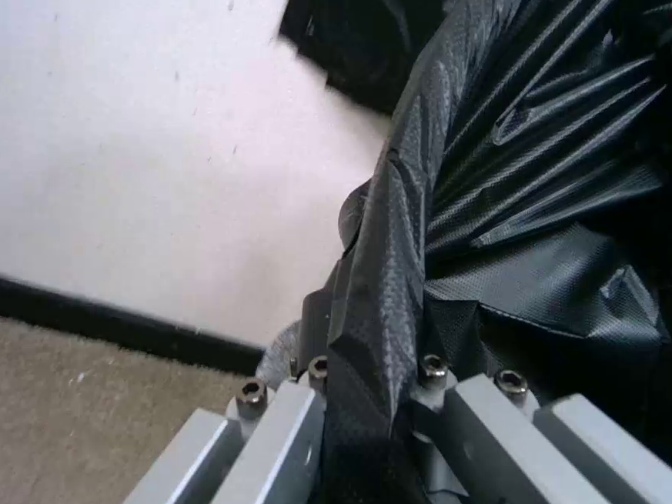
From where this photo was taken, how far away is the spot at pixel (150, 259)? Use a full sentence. The z-distance from the camera to the spot at pixel (150, 259) is 49.3 cm.
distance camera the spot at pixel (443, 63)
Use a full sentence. In camera coordinates, the spot at pixel (443, 63) has a depth of 13.1 cm.
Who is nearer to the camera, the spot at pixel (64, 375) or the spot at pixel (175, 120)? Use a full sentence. In the comparison between the spot at pixel (64, 375) and the spot at pixel (175, 120), the closer to the camera is the spot at pixel (175, 120).
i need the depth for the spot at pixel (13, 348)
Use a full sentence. The distance between the lens and the spot at pixel (13, 348) is 47.5 cm.
